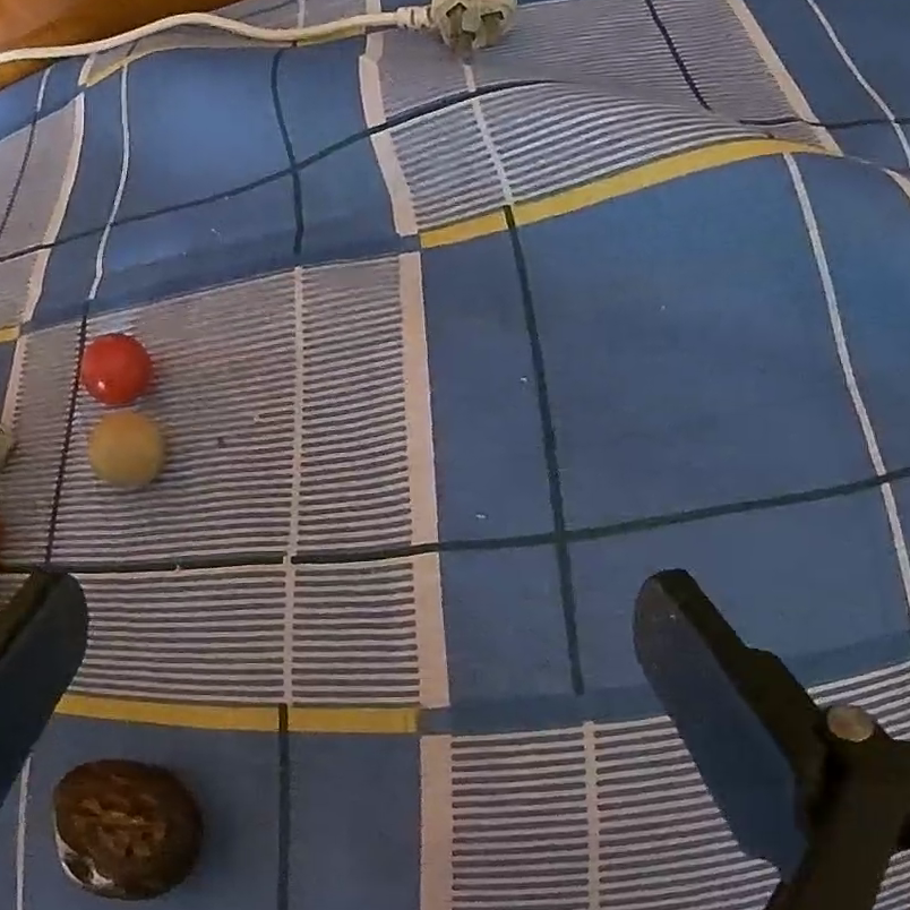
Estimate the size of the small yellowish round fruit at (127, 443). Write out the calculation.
Physical span ≈ 2.5 cm
Edge pixels: (127, 410), (127, 488)
Apparent span = 488 − 410 = 78 px
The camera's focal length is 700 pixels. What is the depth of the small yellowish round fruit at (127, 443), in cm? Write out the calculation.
Distance = focal length × physical span ÷ apparent span = 700 × 2.5 ÷ 78 = 22.4 cm
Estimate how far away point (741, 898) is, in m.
0.11
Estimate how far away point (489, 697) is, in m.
0.16
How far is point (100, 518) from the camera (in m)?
0.22
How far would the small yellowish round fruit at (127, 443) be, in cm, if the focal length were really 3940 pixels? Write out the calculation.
Distance = focal length × physical span ÷ apparent span = 3940 × 2.5 ÷ 78 = 126.3 cm
